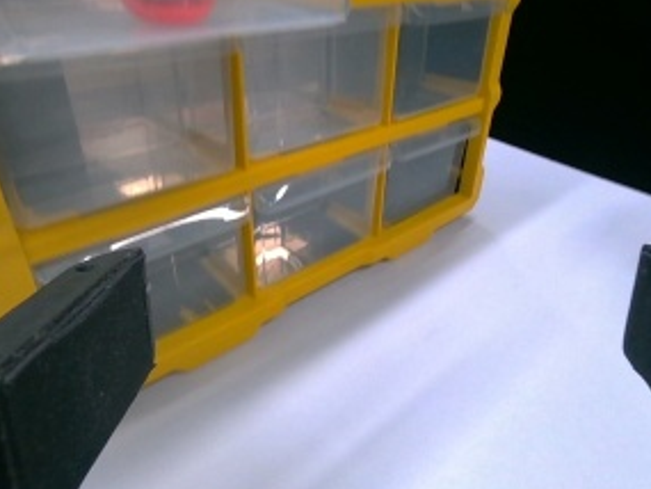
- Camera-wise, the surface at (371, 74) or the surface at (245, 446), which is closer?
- the surface at (245, 446)
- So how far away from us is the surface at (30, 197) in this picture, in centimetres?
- 21.8 centimetres
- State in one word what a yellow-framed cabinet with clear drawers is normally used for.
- Storage
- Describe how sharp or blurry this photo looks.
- The photo is somewhat soft and blurry overall.
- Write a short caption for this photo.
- Yellow cabinet with clear drawers on a white surface
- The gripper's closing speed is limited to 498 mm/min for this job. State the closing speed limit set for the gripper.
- The gripper's closing speed limit is 498 mm/min.
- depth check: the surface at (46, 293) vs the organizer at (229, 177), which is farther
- the organizer at (229, 177)
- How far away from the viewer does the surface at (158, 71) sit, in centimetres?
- 23.5 centimetres
